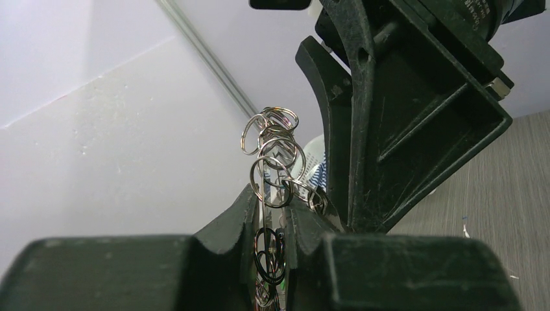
Compute the depth of the spot at pixel (30, 132) in camera coordinates.
55.8 centimetres
How much depth separates the spot at pixel (498, 81) from the spot at pixel (50, 109)?
46.7 centimetres
What is the depth value of the spot at pixel (93, 23)?
67.0 centimetres
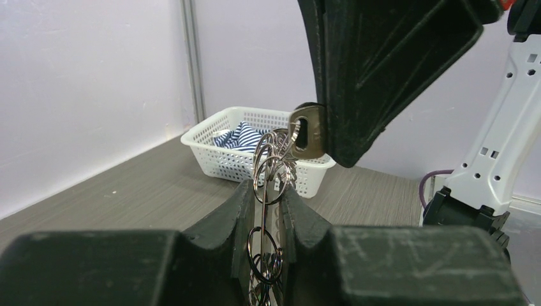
Compute the depth of the spot at pixel (443, 187) in camera coordinates.
35.9 centimetres
How much depth separates the spot at pixel (304, 114) from the spot at pixel (304, 52)?
58.0 centimetres
What is the depth value of the spot at pixel (412, 62)?
11.6 centimetres
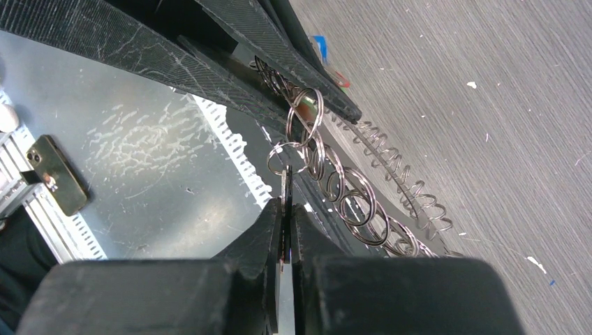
Compute the depth of the spot at pixel (403, 79) in camera coordinates.
37.1 centimetres
How much depth separates the spot at pixel (130, 30) from the spot at pixel (41, 165)?
46.1 centimetres
What is the depth value of the spot at pixel (426, 19)?
35.2 centimetres
